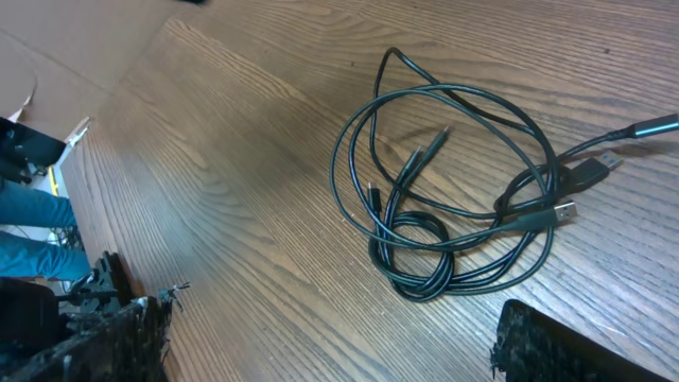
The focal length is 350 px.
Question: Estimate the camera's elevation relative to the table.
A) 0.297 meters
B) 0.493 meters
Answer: A)

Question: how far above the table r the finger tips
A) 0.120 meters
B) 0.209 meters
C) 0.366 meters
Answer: B)

